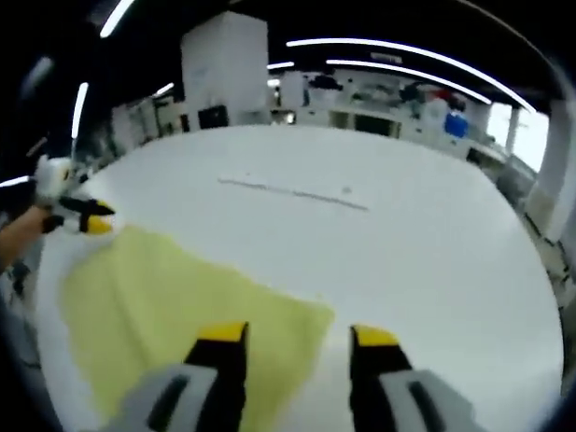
Q1. Of the two, the thin white template sheet located at (x=291, y=194) and the garment located at (x=175, y=300), which one is farther back? Tell me briefly.
A1. The thin white template sheet is farther.

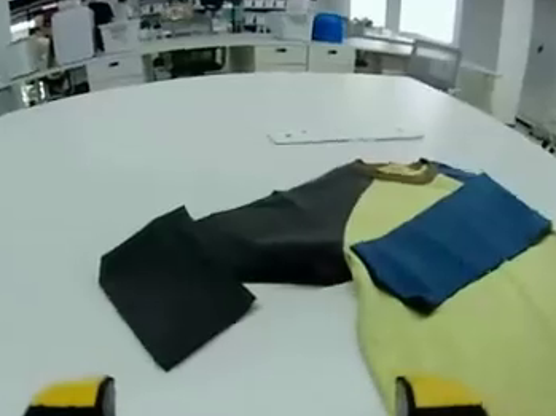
Q2. Of the two, the dark sleeve located at (x=293, y=238) and point (x=381, y=3), which one is farther back? Tell me briefly.
A2. Point (x=381, y=3) is farther.

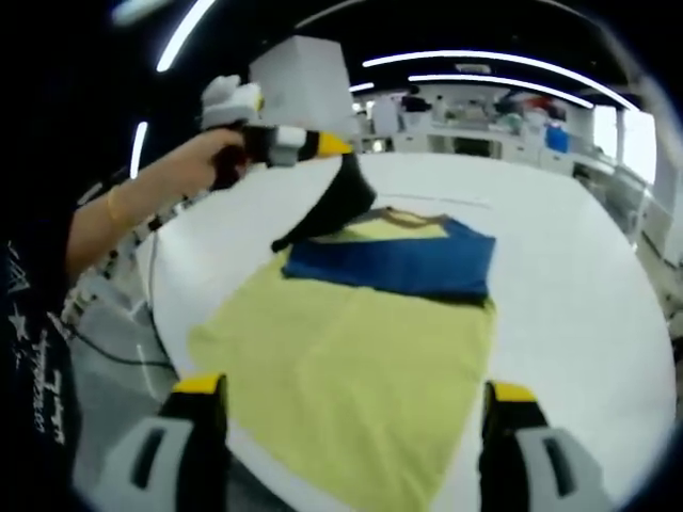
Q3. Of the two, point (x=413, y=132) and the yellow-and-blue garment located at (x=363, y=340), which one is farther back? Tell me briefly.
A3. Point (x=413, y=132) is farther.

